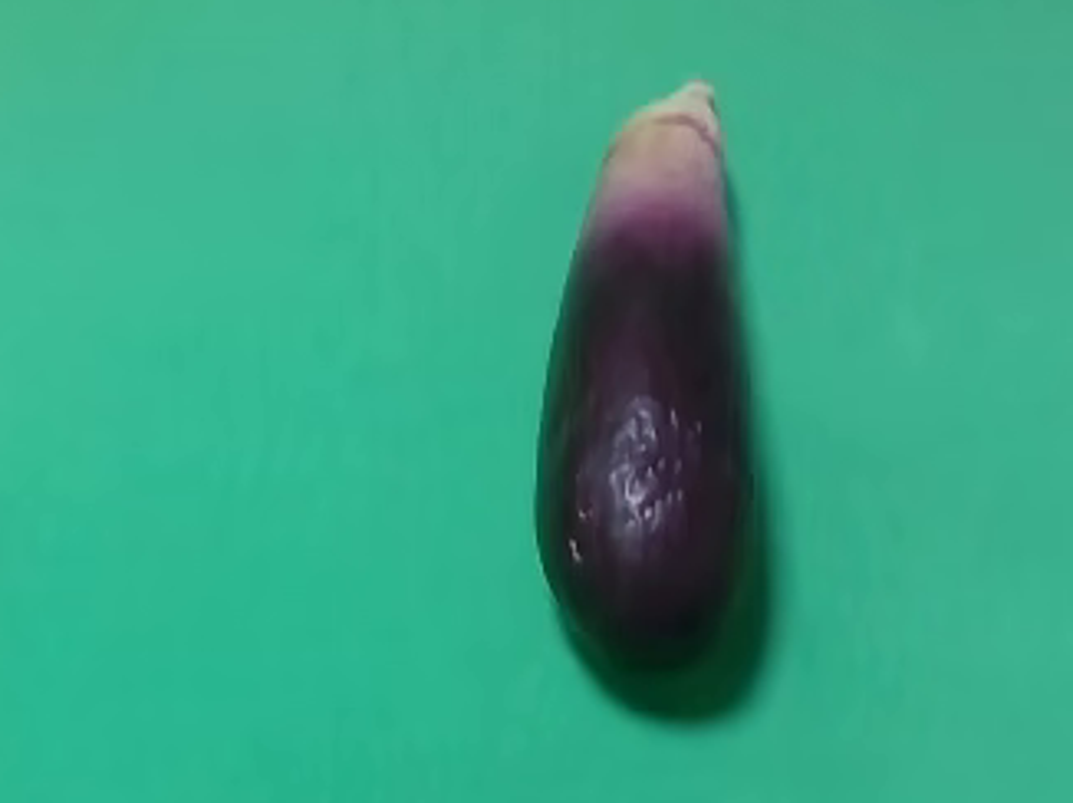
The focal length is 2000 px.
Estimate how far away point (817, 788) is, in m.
0.394
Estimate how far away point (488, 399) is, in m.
0.448
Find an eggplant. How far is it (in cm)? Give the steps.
Location: (646, 468)
Endpoints: (548, 378), (745, 378)
Size in the image = 745 − 548 = 197 px
Physical size ≈ 4.0 cm
Depth = focal length × physical size ÷ size in the image = 2000 × 4.0 ÷ 197 = 40.6 cm
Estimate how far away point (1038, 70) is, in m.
0.497
